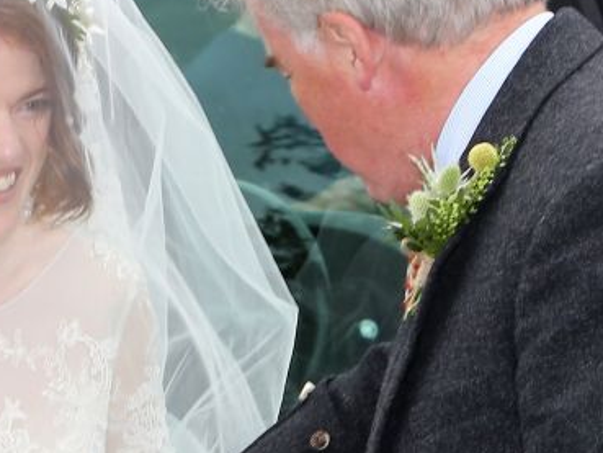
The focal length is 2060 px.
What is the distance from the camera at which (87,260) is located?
105 inches

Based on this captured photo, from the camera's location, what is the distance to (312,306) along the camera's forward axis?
9.09 feet

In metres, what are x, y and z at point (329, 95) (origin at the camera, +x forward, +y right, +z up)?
(1.94, 0.03, 0.12)

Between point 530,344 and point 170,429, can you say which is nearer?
point 530,344

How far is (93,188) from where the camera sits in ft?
8.61

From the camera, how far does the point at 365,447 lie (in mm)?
2188

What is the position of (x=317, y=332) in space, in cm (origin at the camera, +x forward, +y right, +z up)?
(276, 2, -14)

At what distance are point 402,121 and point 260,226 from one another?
2.97ft

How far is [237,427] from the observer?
2.61m

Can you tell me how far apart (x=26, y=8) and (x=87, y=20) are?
0.08 metres

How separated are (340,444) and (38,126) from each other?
24.7 inches

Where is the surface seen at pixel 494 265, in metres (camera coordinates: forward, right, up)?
(1.80, 0.17, -0.03)

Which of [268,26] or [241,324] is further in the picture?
[241,324]

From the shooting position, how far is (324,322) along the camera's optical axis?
2.76 metres

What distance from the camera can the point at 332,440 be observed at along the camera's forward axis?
7.24 ft

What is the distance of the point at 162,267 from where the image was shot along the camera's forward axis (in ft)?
8.55

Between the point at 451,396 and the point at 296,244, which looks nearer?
the point at 451,396

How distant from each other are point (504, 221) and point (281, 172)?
1032 millimetres

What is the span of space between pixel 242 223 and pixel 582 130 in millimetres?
872

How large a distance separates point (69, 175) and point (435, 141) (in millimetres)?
803

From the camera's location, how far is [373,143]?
1959 millimetres
